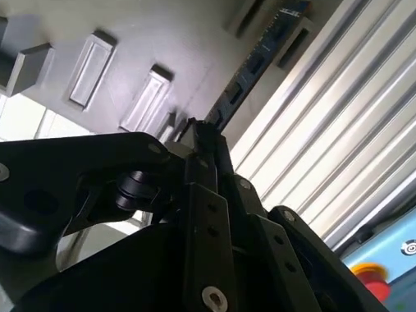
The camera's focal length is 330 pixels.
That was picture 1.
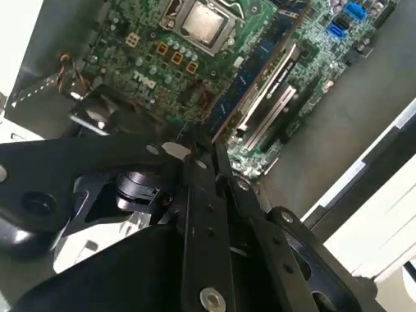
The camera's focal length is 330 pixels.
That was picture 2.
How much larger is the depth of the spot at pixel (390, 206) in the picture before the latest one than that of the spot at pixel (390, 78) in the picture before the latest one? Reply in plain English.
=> Around 2.1 inches, I think.
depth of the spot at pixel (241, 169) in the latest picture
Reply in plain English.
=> 16.1 inches, roughly.
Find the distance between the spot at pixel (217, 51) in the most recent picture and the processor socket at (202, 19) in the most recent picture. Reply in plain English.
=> My estimate is 1.4 inches.
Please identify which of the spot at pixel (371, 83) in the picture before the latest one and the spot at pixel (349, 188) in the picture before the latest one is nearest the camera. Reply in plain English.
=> Looks like the spot at pixel (371, 83) in the picture before the latest one.
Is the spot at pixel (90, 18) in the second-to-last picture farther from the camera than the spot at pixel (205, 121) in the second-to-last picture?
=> Yes.
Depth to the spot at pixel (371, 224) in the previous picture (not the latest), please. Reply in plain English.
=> Estimated at 12.5 inches.
